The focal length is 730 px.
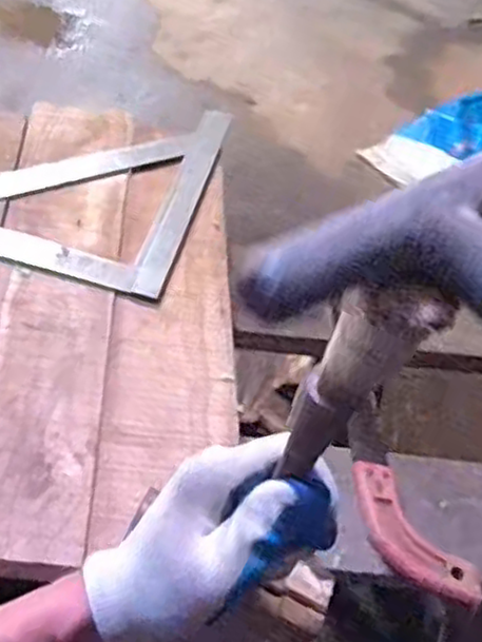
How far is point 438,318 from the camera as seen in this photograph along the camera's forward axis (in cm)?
23.1

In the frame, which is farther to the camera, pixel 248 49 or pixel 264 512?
pixel 248 49

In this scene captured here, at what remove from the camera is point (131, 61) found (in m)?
2.13

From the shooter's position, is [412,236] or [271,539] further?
[271,539]

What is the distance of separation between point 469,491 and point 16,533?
44.4cm

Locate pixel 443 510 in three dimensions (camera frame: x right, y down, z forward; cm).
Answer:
(19.0, 18.2, 73.8)

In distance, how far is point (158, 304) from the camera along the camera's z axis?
799 millimetres

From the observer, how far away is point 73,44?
2.20m

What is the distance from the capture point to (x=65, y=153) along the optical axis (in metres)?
0.95

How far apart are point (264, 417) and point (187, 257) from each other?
579 millimetres

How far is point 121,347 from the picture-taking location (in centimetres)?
74.8

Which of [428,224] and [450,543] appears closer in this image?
[428,224]

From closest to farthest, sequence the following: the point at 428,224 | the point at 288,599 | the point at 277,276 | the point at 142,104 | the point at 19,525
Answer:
the point at 277,276 → the point at 428,224 → the point at 288,599 → the point at 19,525 → the point at 142,104

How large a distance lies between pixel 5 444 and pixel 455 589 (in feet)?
1.37

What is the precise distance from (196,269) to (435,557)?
38.4 cm

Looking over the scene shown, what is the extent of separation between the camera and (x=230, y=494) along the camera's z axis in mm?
341

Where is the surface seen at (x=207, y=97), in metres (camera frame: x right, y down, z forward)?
(-0.103, -0.634, 2.085)

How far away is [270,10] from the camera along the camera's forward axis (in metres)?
2.34

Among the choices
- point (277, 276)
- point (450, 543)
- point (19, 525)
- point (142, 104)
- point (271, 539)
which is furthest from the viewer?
point (142, 104)

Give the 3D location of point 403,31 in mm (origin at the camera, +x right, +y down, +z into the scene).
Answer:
(455, -836, 2206)

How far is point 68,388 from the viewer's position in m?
0.70

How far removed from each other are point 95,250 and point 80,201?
91mm

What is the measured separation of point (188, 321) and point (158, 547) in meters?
0.46
